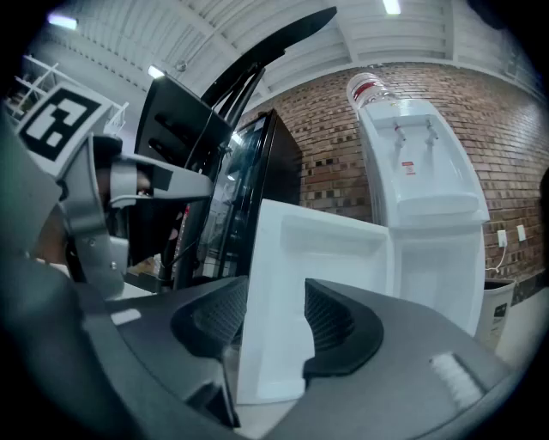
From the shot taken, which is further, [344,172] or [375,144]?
[344,172]

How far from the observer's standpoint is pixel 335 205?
0.664m

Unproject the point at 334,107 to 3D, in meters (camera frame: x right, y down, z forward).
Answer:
(0.501, -0.920, 0.831)

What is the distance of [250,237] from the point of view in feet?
1.294

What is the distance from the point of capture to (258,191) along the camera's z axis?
1.486 ft

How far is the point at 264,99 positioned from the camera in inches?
60.59

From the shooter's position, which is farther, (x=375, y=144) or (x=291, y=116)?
(x=291, y=116)

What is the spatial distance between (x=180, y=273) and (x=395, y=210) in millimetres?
533

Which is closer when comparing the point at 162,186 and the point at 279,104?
the point at 162,186

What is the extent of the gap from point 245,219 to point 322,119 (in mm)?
1047

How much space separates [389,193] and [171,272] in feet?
2.369

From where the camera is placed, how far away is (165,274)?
1.247 feet

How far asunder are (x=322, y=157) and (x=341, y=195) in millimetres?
307

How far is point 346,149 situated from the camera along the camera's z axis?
27.71 inches

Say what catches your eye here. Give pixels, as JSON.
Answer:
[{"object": "water dispenser", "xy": [419, 171]}, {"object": "white cabinet door", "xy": [300, 281]}, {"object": "bottle", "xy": [368, 87]}]

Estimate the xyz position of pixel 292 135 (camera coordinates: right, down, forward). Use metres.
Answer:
(0.154, -0.705, 0.989)

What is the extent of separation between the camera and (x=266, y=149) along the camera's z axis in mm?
497

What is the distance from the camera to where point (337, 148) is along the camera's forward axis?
0.742 meters
